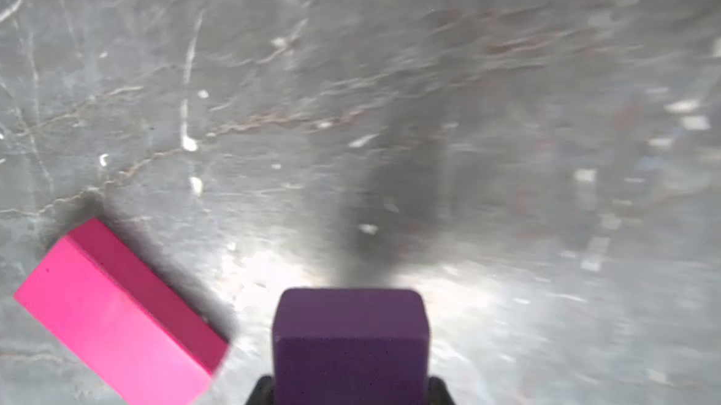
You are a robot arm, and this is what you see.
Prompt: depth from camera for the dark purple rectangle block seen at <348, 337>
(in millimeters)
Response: 75 mm.

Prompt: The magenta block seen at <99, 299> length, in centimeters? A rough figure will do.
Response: 6 cm.

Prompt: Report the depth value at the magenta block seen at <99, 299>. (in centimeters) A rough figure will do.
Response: 12 cm.

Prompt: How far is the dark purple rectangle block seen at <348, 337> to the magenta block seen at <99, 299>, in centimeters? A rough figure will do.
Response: 9 cm.

